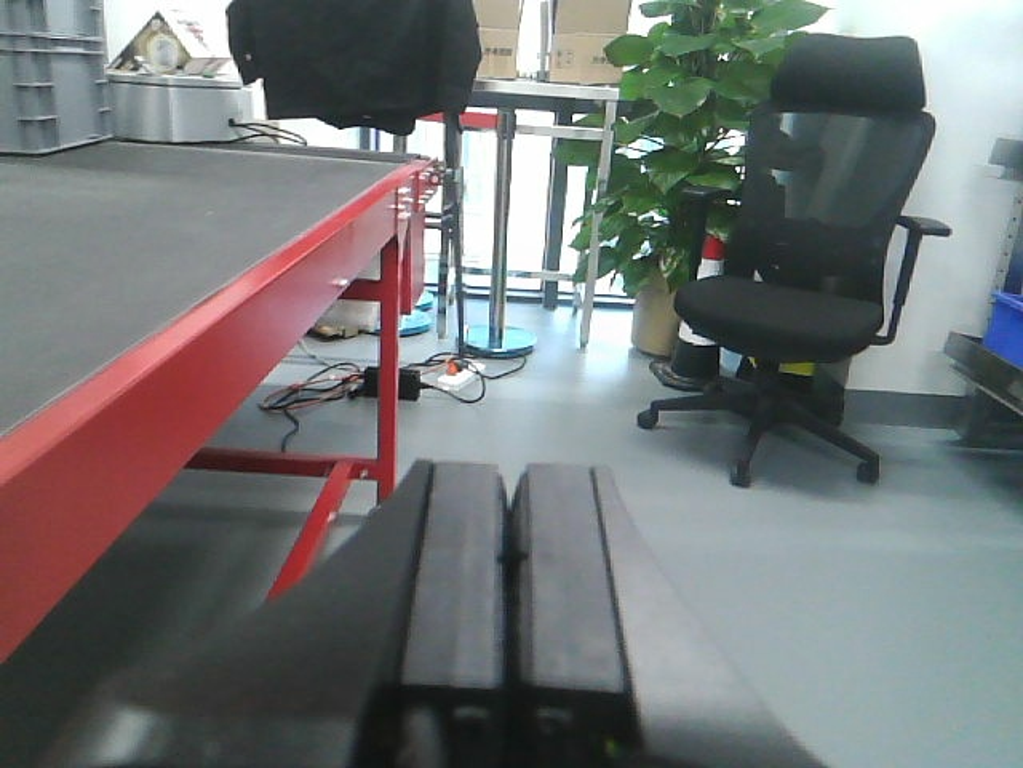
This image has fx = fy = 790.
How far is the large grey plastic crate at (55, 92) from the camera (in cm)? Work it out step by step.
Real size ≈ 21.3 cm
Opposite edges: (55, 37), (55, 149)
Apparent size = 149 − 37 = 112 px
Distance = focal length × real size / apparent size = 790 × 21.3 / 112 = 150.2 cm
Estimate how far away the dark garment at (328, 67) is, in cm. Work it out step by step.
Real size ≈ 56.5 cm
Opposite edges: (238, 67), (475, 67)
Apparent size = 475 − 238 = 237 px
Distance = focal length × real size / apparent size = 790 × 56.5 / 237 = 188.3 cm
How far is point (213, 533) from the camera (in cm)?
165.7
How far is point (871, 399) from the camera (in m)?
2.509
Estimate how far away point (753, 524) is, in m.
1.890
